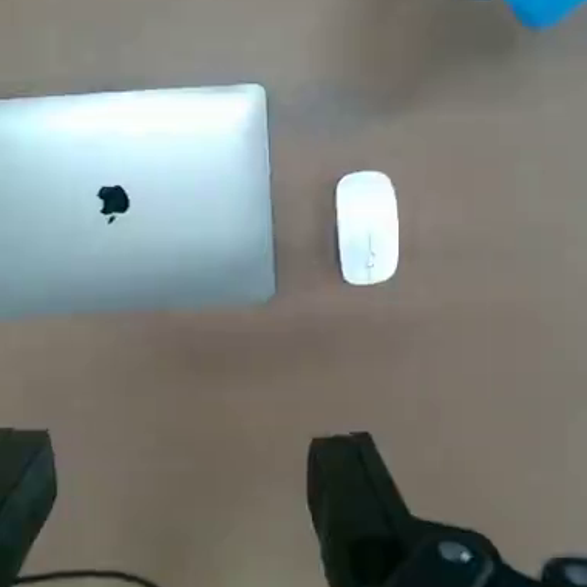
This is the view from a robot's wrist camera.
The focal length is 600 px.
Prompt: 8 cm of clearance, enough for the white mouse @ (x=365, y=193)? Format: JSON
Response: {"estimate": true}

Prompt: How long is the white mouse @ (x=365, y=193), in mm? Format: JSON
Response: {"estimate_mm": 110}

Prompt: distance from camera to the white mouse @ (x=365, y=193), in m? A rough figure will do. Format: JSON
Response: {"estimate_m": 0.58}

